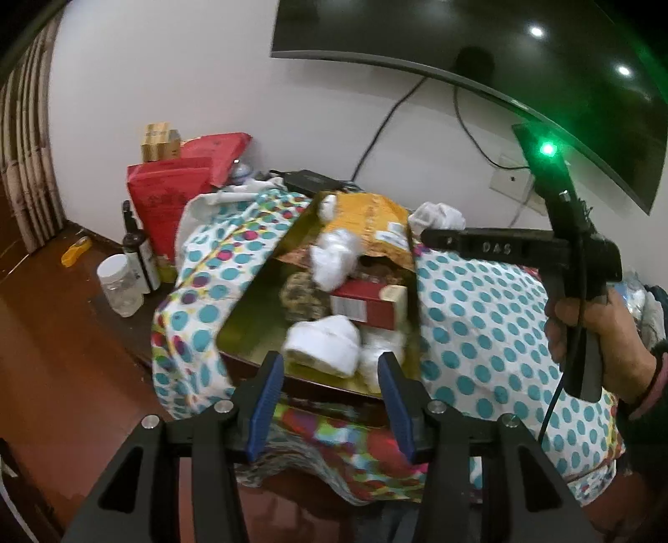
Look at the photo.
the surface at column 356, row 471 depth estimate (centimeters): 18.2
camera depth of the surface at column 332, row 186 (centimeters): 52.0
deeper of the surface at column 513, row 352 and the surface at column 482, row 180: surface at column 482, row 180
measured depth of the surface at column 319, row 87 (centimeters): 43.6
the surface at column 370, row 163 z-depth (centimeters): 51.9
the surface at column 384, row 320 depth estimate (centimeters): 20.4
